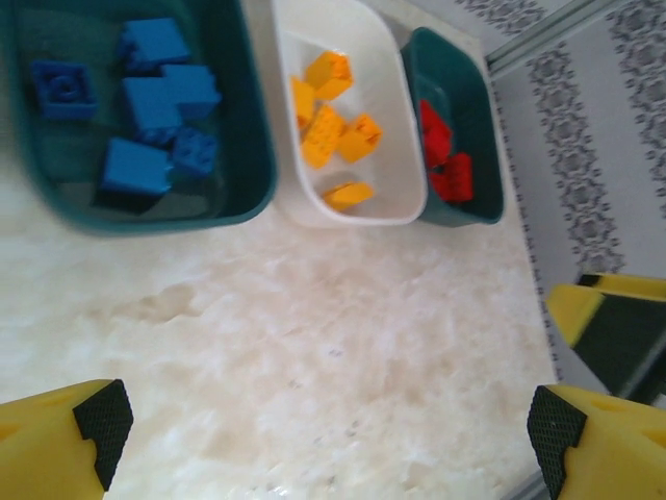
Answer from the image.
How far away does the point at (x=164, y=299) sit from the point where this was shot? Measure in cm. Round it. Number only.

31

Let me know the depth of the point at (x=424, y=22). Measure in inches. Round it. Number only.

25

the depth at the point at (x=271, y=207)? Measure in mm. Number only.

386

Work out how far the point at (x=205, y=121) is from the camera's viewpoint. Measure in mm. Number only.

354

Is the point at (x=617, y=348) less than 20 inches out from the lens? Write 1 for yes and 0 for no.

1

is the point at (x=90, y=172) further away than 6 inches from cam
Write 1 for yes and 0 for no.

1

